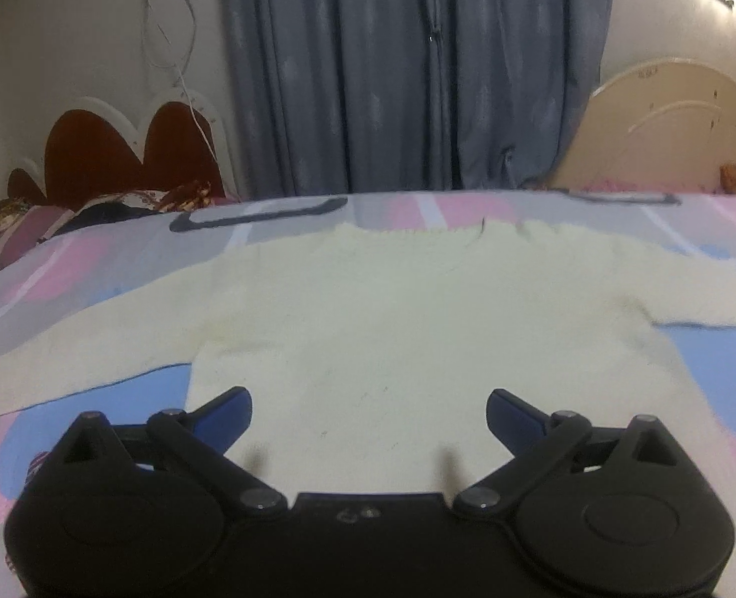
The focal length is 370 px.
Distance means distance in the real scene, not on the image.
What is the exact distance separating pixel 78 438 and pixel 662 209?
2.153ft

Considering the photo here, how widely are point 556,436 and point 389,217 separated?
1.204 ft

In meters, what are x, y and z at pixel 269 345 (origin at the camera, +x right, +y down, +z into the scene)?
(-0.072, 0.034, 0.262)

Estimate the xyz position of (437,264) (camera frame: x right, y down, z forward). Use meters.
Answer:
(0.062, -0.031, 0.330)

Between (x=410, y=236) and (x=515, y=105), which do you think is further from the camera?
(x=515, y=105)

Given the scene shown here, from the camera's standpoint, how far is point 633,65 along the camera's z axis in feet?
3.132

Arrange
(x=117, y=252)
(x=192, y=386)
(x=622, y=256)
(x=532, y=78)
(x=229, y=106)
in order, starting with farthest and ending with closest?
(x=229, y=106) → (x=532, y=78) → (x=117, y=252) → (x=622, y=256) → (x=192, y=386)

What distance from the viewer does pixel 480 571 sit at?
0.043 m

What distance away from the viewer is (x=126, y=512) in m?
0.048

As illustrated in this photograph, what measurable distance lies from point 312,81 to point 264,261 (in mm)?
963

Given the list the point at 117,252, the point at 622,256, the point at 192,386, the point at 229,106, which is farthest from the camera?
the point at 229,106

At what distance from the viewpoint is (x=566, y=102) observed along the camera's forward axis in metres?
1.012

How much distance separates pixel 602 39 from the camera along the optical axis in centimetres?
84.3

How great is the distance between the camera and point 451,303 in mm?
287

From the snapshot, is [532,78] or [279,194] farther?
[279,194]

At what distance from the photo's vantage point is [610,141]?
3.712 ft

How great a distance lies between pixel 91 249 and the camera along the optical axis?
0.426 meters

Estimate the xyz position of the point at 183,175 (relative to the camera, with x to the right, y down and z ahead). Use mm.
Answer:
(-701, -472, 1238)

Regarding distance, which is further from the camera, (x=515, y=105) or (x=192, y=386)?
(x=515, y=105)

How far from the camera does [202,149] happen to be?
1.198 meters

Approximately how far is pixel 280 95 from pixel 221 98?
0.866ft

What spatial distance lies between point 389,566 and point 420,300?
0.830ft

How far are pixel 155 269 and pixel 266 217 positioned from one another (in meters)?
0.153
